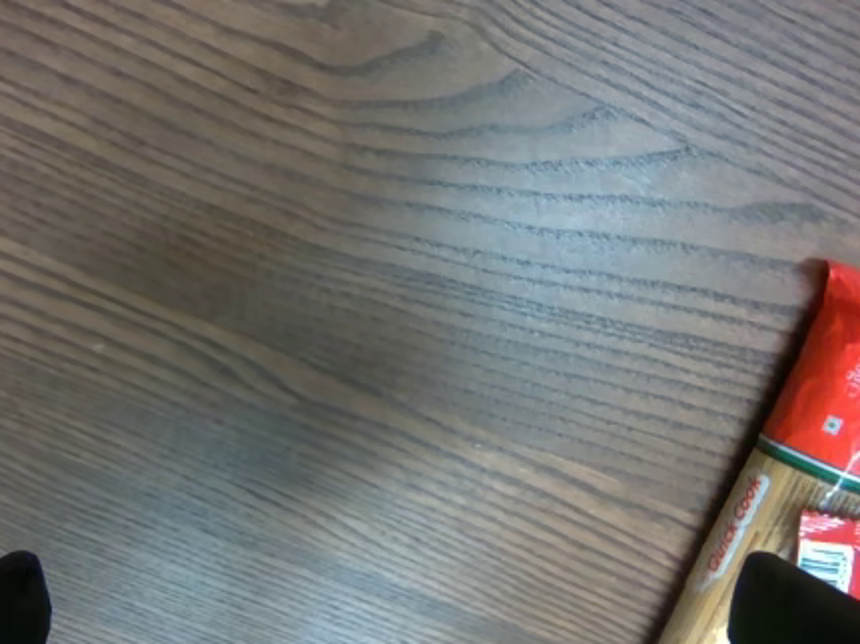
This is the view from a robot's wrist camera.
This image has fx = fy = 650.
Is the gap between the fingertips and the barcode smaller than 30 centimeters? Yep
